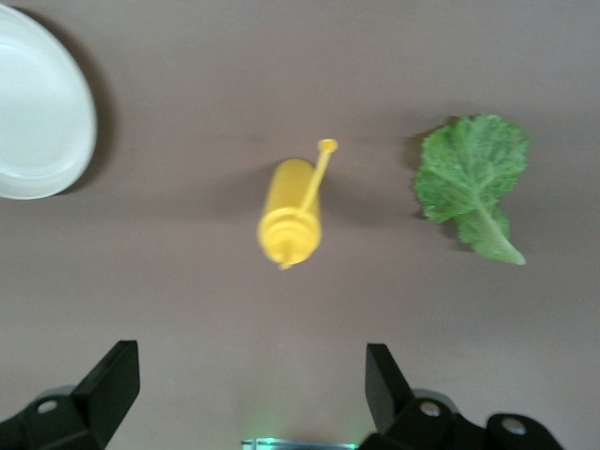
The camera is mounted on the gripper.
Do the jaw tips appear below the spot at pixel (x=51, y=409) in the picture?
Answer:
No.
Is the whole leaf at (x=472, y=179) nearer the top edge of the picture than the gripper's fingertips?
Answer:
Yes.
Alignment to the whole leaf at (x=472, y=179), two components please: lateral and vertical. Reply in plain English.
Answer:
Move 20.8 cm to the right and 6.5 cm up.
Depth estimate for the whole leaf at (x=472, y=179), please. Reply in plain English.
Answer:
Approximately 39.6 cm.
